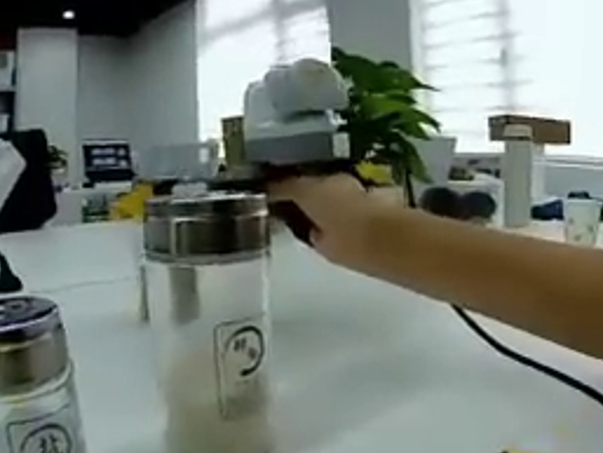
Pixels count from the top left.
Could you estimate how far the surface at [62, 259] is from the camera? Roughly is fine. Roughly 69cm.
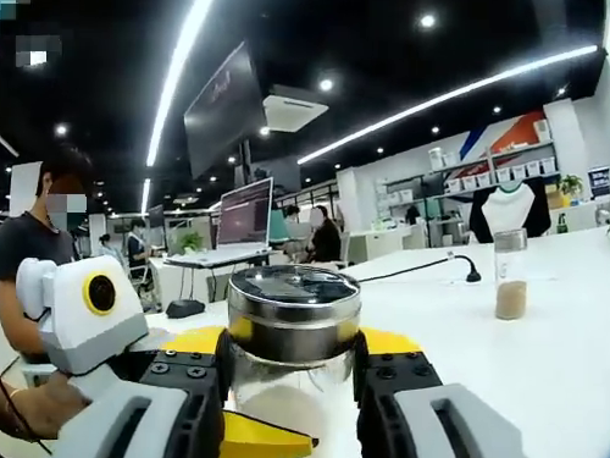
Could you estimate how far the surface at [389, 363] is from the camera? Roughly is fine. Roughly 8cm.
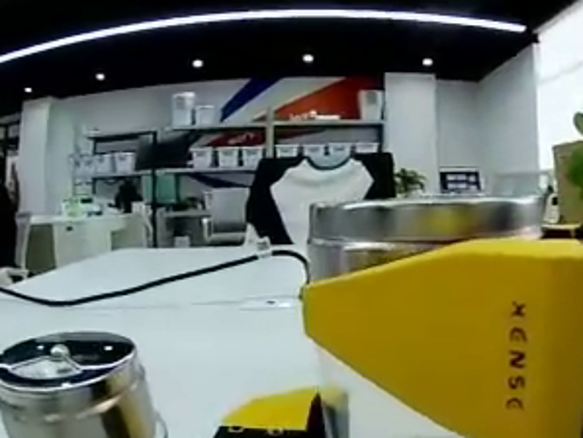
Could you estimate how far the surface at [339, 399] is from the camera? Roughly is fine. Roughly 9cm.
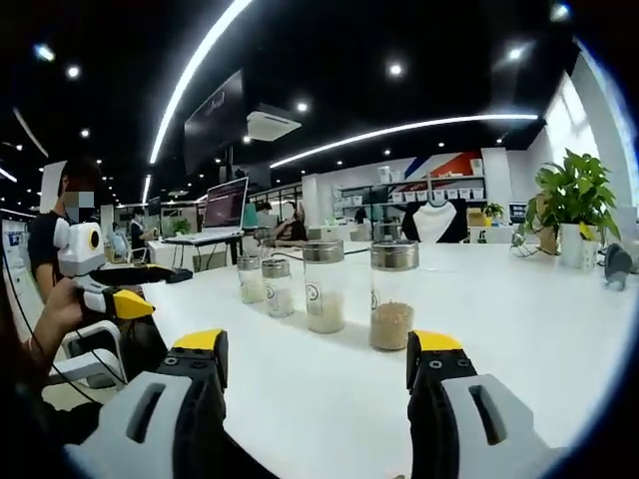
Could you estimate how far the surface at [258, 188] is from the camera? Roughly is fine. Roughly 217cm.
